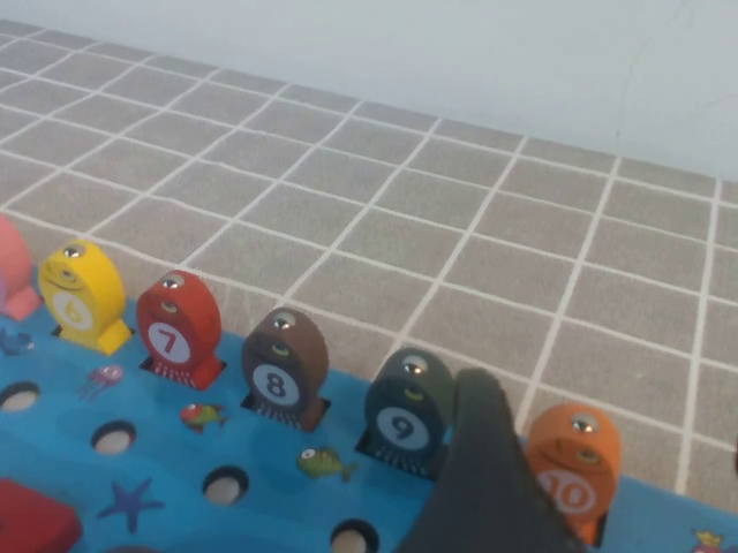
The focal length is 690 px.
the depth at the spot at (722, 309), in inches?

10.7

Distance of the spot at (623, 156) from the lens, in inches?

14.5

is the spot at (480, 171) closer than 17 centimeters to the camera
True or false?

false

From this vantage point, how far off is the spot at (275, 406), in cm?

21.0

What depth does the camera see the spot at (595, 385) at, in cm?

24.0

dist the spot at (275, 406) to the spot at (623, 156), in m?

0.251

